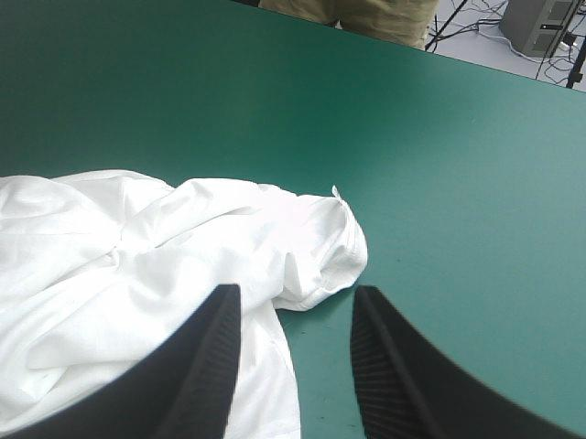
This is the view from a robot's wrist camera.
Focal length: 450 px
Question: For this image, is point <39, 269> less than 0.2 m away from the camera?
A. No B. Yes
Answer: A

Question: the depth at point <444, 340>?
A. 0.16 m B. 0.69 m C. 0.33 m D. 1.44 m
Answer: C

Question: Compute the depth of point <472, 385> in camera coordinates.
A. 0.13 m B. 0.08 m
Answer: B

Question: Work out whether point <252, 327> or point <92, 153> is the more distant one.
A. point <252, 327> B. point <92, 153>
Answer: B

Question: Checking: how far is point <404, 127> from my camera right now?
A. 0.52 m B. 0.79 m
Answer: A

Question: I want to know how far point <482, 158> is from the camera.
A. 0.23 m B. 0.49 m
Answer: B

